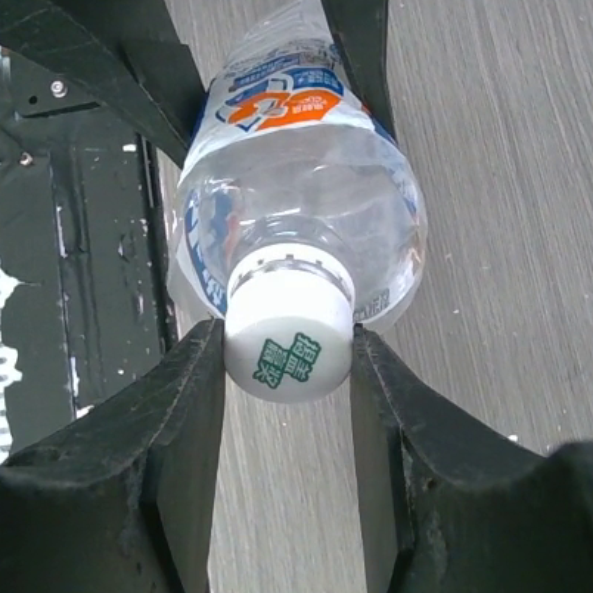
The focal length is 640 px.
Looking at the white bottle cap, how wide is it? 2.7 cm
